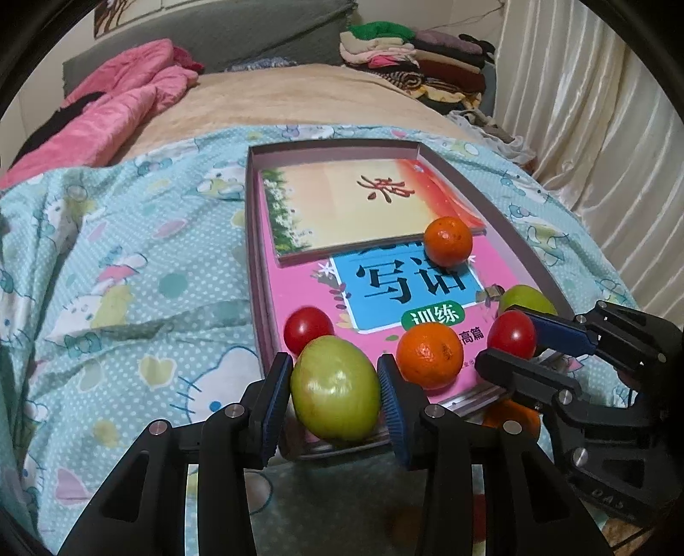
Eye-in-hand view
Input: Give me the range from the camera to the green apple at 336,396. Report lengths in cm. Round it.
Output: Roughly 10cm.
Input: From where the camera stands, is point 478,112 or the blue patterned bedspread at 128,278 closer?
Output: The blue patterned bedspread at 128,278.
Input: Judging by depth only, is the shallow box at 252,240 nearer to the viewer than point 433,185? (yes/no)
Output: Yes.
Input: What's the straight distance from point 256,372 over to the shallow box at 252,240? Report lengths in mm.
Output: Roughly 88mm.
